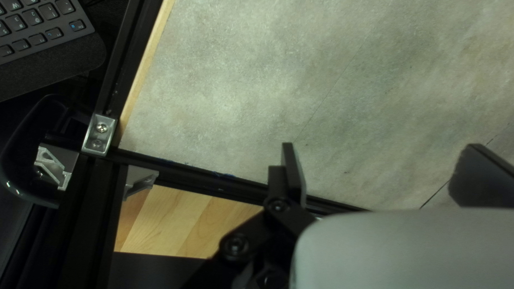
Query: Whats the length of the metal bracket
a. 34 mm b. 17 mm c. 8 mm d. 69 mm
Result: a
